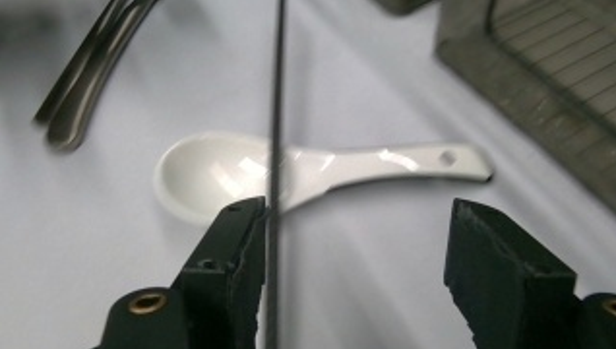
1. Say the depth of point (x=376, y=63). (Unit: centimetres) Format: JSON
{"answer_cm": 22}
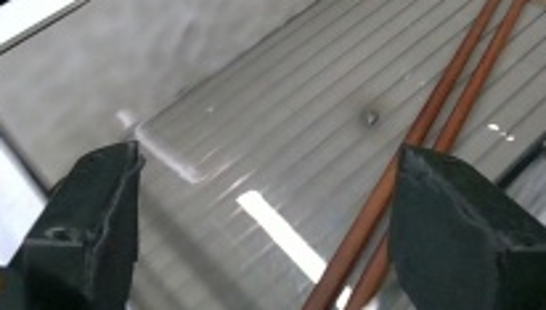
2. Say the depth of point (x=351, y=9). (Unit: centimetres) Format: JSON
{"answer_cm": 30}
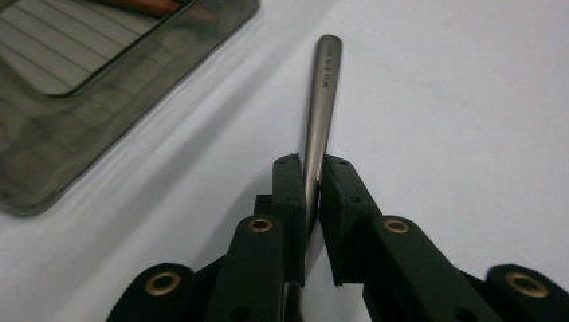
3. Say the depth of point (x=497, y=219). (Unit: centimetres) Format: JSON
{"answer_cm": 12}
